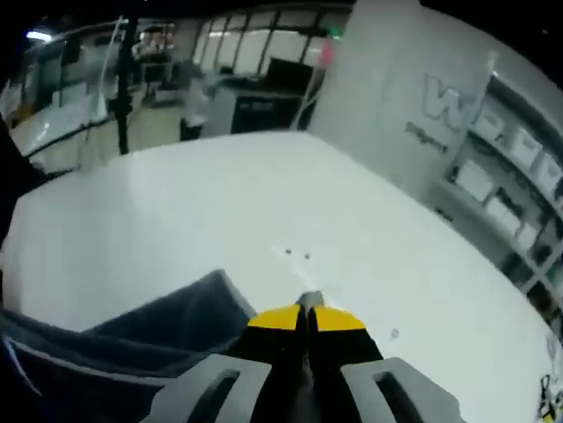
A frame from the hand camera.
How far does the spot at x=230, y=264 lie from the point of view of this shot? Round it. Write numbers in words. Thirty centimetres.
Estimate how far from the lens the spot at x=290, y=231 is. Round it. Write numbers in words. Thirty-nine centimetres.
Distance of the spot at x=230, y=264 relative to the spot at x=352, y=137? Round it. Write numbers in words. Two hundred forty-five centimetres.
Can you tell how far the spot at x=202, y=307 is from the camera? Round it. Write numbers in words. Twenty-three centimetres.
